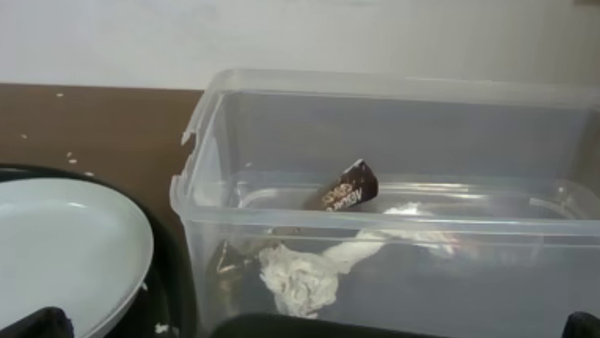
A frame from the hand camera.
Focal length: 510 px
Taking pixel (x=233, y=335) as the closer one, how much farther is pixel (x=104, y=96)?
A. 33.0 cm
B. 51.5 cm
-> A. 33.0 cm
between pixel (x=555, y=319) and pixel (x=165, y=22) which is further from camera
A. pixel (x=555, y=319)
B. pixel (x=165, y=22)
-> B. pixel (x=165, y=22)
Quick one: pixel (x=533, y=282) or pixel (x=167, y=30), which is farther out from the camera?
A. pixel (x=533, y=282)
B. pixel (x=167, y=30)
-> B. pixel (x=167, y=30)
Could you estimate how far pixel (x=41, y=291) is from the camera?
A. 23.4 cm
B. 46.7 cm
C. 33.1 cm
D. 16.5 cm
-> C. 33.1 cm
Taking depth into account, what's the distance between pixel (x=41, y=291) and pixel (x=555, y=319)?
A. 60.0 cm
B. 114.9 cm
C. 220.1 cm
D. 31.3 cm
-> D. 31.3 cm
